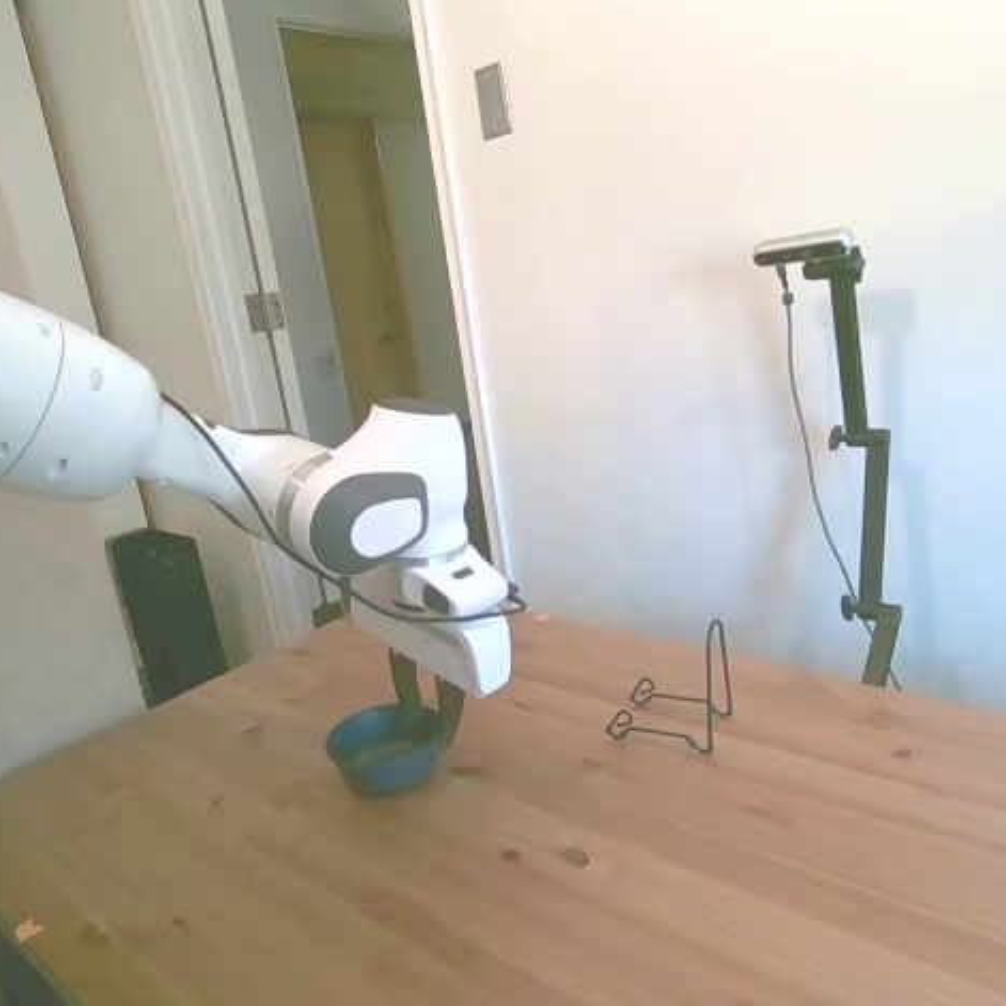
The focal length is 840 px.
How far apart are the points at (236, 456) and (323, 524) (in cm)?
11.9
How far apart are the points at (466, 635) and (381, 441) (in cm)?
18.3
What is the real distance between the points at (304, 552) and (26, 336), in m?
0.256
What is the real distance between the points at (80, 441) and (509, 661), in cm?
40.7
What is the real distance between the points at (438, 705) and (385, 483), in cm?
25.9
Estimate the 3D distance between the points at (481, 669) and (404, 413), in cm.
23.1
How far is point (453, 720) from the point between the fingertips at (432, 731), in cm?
4.0
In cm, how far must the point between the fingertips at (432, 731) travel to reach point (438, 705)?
5.8
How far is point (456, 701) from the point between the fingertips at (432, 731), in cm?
6.2
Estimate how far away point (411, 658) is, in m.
0.832
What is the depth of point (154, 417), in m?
0.527
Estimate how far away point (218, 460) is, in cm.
68.4
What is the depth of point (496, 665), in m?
0.743
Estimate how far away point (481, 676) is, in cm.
73.3
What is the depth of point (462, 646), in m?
0.744
